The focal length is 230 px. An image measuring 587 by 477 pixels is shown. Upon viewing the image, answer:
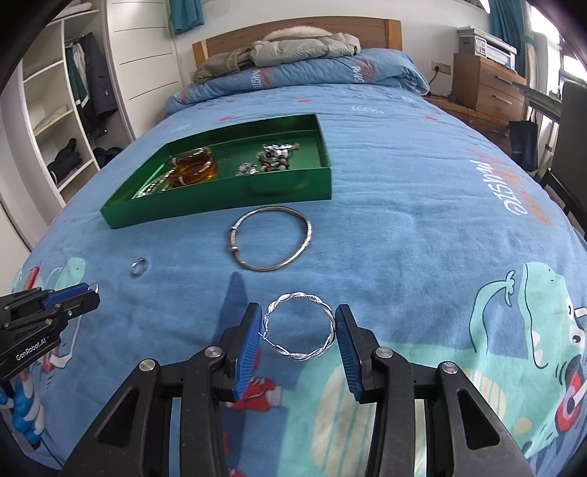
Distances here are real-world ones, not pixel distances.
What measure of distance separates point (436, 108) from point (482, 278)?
2.705ft

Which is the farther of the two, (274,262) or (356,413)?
(274,262)

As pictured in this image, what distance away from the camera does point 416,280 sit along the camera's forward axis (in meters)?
0.143

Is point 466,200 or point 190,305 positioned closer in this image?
point 190,305

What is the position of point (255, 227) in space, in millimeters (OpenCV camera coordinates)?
(-38, -20, 194)

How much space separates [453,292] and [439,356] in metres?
0.049

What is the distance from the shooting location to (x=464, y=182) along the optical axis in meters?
0.223

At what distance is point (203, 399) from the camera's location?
0.053 metres

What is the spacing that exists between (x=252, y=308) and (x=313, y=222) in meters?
0.101

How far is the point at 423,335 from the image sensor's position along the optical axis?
0.379 feet

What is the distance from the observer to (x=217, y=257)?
0.175m

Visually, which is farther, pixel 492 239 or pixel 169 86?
pixel 169 86

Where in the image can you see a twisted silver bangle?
(299,330)

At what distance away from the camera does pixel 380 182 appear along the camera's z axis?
0.228 m

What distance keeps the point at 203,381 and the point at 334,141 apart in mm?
344

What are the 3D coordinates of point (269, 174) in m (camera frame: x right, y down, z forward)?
(-0.026, -0.068, 0.194)

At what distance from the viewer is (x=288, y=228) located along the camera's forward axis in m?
0.190

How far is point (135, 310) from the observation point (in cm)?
15.0
